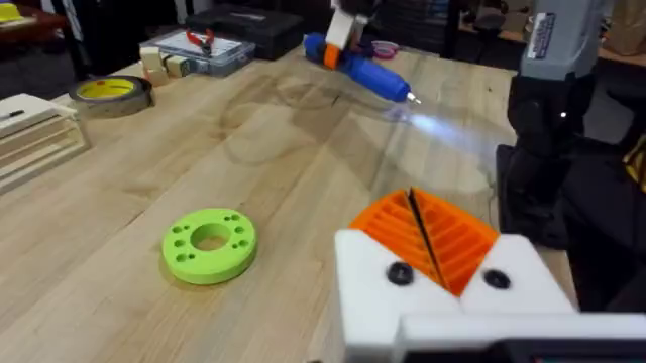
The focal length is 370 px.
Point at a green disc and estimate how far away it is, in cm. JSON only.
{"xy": [200, 266], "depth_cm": 32.8}
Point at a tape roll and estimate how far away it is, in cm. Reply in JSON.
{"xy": [111, 96], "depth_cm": 59.7}
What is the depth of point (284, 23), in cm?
82.9
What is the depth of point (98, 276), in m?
0.34
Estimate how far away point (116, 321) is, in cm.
30.2
